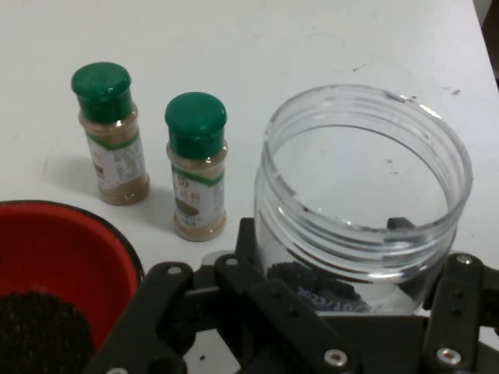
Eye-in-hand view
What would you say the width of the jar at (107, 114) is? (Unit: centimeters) 3.4
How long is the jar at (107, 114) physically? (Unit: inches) 4.2
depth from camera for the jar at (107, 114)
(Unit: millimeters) 301
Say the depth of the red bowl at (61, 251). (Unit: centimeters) 28.2
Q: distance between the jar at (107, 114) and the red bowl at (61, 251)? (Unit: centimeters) 8.9
